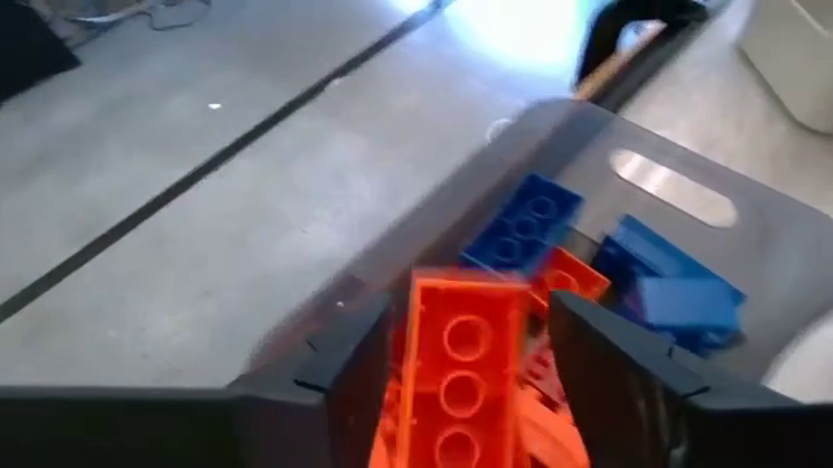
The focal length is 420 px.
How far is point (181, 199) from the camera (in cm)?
125.7
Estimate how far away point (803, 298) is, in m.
0.16
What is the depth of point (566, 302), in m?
0.09
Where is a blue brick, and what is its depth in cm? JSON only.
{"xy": [527, 229], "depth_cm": 20.7}
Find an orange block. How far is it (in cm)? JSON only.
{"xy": [466, 313], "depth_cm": 9.8}
